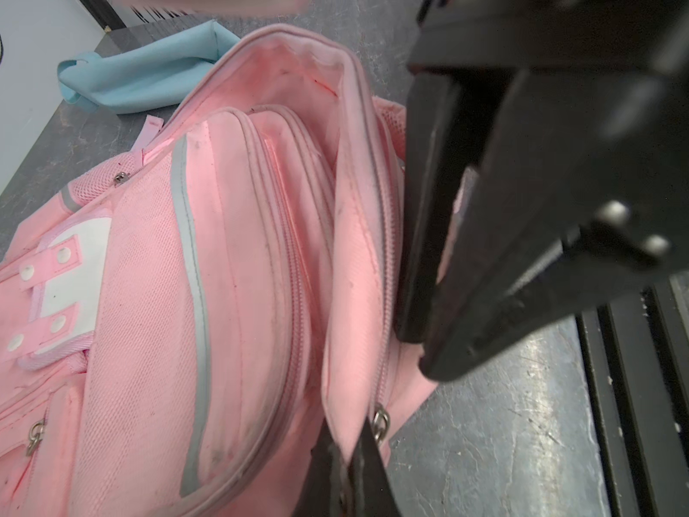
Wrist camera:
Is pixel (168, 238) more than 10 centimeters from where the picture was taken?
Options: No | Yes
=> Yes
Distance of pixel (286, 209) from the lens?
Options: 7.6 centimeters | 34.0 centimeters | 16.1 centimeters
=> 16.1 centimeters
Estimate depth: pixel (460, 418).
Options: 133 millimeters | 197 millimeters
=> 197 millimeters
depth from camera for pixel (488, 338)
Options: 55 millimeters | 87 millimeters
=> 87 millimeters
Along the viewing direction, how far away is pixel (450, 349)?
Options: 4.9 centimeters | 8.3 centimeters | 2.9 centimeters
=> 8.3 centimeters
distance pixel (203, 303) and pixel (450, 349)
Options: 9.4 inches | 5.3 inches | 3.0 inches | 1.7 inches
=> 5.3 inches
